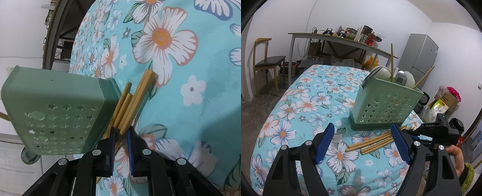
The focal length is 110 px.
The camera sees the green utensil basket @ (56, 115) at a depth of 0.11 m.
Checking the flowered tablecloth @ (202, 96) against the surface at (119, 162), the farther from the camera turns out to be the surface at (119, 162).
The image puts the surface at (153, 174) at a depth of 0.05 m.
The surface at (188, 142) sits 0.06 m from the camera.
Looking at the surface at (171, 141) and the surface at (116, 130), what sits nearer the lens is the surface at (171, 141).
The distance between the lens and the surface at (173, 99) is 0.07 m.
